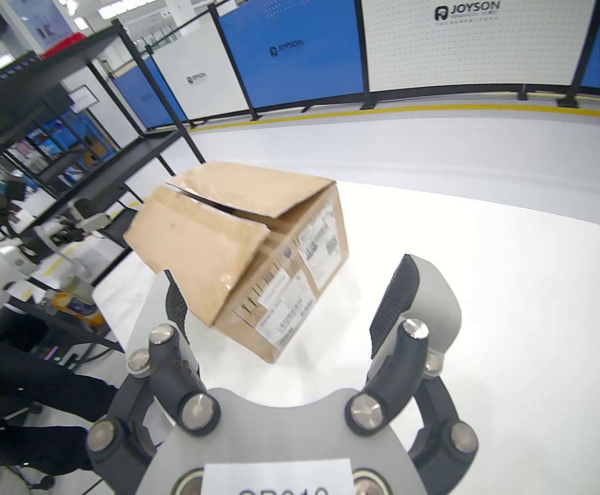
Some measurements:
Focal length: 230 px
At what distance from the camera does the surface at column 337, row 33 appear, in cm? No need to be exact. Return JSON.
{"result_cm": 185}
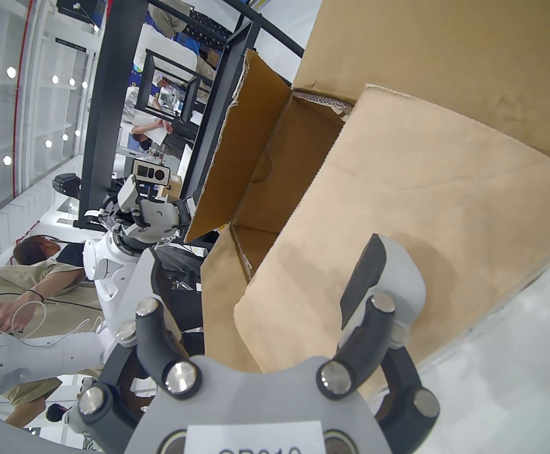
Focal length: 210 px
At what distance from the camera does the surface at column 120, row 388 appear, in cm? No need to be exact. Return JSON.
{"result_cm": 6}
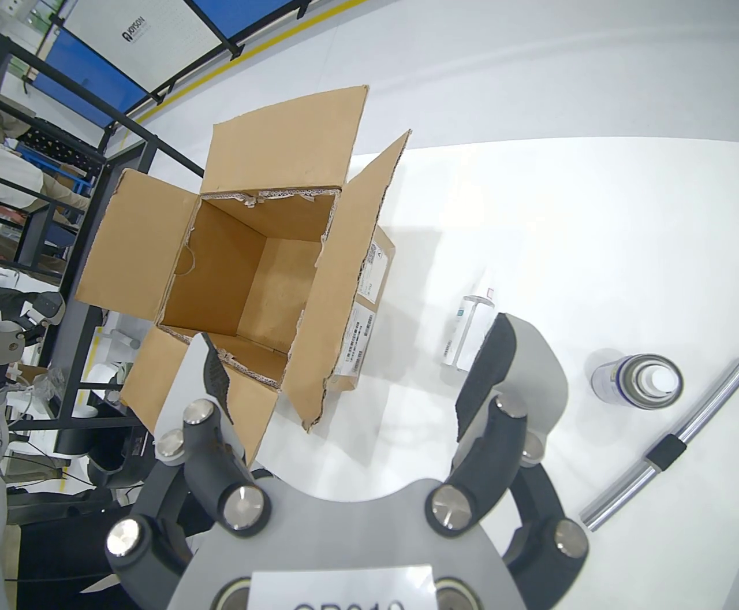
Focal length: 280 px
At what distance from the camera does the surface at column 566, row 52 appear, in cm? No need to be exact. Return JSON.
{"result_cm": 102}
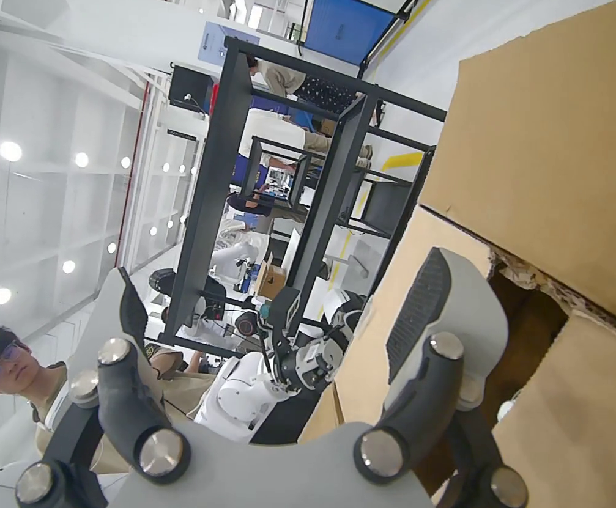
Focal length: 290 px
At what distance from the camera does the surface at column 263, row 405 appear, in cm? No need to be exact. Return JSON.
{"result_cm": 48}
